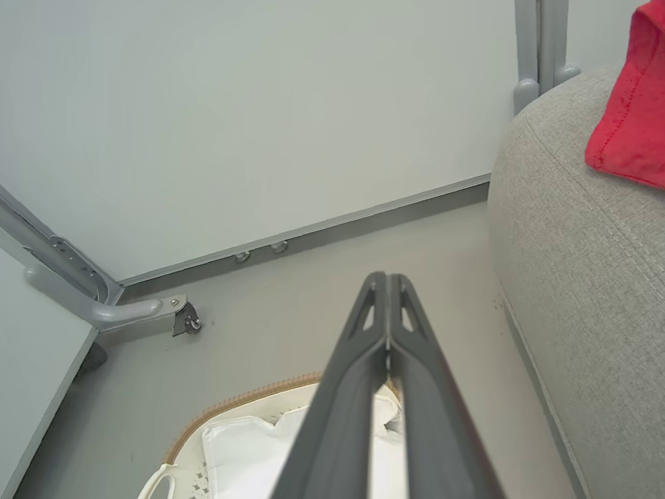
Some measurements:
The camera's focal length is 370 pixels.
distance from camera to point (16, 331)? 66.7 centimeters
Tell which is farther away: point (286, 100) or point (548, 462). point (286, 100)
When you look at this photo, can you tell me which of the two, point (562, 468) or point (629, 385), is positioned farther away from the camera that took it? point (562, 468)
